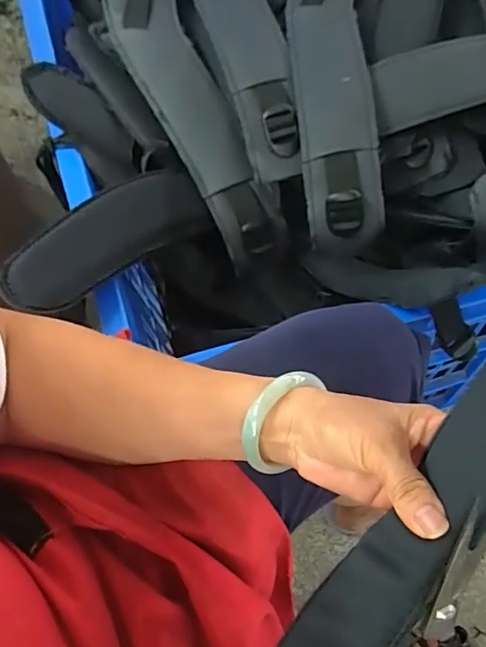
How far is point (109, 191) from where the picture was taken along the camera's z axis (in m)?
0.536

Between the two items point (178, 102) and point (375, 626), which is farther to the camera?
point (178, 102)

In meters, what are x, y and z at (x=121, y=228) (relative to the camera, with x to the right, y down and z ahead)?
(-0.103, -0.070, 0.512)

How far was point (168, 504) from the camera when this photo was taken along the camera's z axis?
0.340 meters

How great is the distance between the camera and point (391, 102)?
0.504m

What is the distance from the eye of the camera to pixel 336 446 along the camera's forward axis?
26.0cm

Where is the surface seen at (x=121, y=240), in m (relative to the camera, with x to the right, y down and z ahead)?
(-0.103, -0.060, 0.508)

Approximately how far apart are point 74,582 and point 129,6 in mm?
574

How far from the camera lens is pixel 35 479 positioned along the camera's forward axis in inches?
12.69

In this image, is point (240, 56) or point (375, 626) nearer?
point (375, 626)

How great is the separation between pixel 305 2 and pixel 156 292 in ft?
1.103

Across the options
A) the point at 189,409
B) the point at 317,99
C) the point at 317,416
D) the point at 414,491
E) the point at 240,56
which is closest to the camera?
the point at 414,491

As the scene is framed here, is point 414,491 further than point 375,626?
Yes

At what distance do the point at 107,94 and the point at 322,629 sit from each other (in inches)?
22.09

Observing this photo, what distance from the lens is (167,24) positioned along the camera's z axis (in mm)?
613

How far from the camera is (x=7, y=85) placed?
129.3 cm

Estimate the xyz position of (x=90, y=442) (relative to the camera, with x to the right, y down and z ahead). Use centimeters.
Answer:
(-9.8, 8.5, 33.3)

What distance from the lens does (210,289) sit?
1.982 ft

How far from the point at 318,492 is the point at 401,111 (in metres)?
0.355

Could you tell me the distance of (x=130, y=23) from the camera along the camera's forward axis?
0.621 meters

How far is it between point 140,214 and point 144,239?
0.96 inches

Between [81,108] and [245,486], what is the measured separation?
429 mm

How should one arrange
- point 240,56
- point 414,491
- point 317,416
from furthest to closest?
1. point 240,56
2. point 317,416
3. point 414,491
